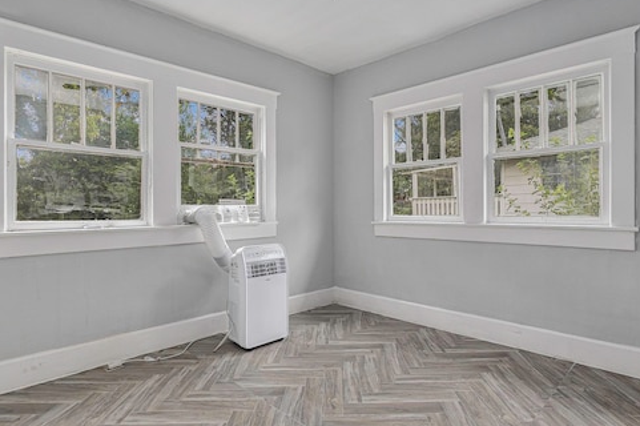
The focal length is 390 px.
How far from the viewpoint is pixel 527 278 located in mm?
3153

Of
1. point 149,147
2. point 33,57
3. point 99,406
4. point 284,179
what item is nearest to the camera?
point 99,406

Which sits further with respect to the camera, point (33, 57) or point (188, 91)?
point (188, 91)

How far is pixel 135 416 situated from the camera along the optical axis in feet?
7.50

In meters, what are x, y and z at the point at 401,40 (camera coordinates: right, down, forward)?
(0.81, -1.69, 3.84)

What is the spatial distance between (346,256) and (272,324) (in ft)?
4.98

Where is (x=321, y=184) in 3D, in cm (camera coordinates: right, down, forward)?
(3, -34, 469)

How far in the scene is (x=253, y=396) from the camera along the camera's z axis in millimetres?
2491

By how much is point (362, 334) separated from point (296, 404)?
136cm

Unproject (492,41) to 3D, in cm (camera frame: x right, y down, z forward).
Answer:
(153, -150, 339)

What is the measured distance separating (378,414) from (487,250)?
186cm

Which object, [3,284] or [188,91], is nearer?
[3,284]

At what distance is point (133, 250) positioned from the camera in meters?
3.21

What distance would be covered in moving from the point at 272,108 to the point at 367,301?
236 centimetres

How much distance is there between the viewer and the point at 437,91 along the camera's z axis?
147 inches

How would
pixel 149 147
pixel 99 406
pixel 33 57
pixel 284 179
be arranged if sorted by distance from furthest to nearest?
pixel 284 179
pixel 149 147
pixel 33 57
pixel 99 406

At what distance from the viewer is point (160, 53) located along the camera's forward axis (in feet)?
11.1

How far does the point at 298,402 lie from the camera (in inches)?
93.9

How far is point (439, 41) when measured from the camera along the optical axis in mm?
3765

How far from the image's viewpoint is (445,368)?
9.32 ft

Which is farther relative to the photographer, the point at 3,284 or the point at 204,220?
the point at 204,220

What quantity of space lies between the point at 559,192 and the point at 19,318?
4.06 meters

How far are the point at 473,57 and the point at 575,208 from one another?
160 cm
